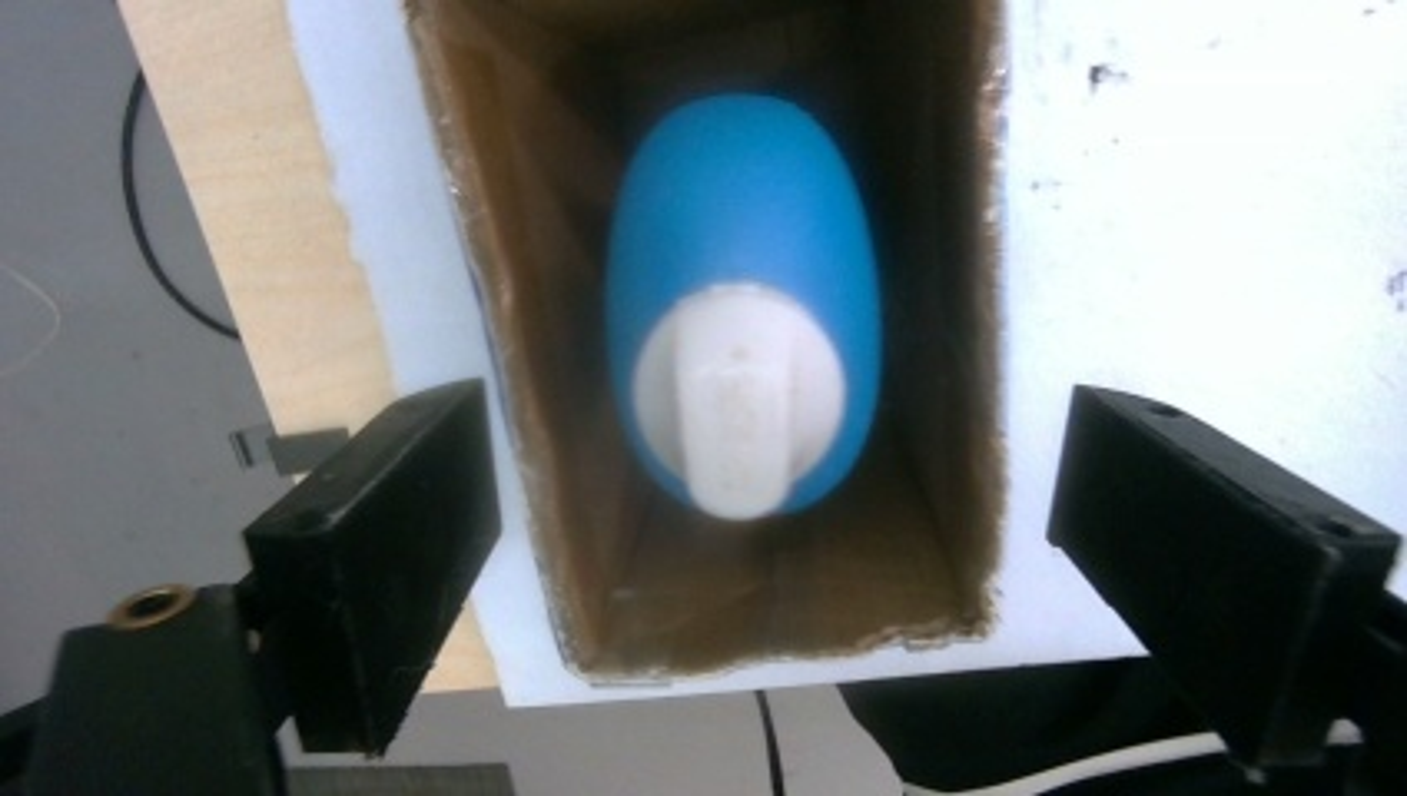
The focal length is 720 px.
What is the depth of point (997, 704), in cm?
45.1
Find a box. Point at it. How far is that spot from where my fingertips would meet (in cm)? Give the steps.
Where the fingertips would meet: pixel (765, 446), depth ≈ 11.4 cm
Box: pixel (685, 595), depth ≈ 18.4 cm
Ahead = object depth - fingertip depth = 18.4 - 11.4 = 7.0 cm
Right of the fingertips ≈ -1.4 cm
Down from the fingertips ≈ 4.3 cm
Total distance = sqrt(ahead^2 + right^2 + down^2) = sqrt(7.0^2 + (-1.4)^2 + 4.3^2) = 8.3 cm
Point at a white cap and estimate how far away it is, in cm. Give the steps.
Position in the image: (741, 379)
Edge pixels: (668, 466), (816, 318)
Span in pixels = sqrt((816 - 668)^2 + (466 - 318)^2) = 209 px
Real span ≈ 3.2 cm
Depth = focal length * real span / span in pixels = 720 * 3.2 / 209 = 11.0 cm
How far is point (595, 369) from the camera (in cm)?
19.9
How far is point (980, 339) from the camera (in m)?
0.135
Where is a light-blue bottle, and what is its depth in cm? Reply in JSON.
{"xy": [741, 280], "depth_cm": 11.6}
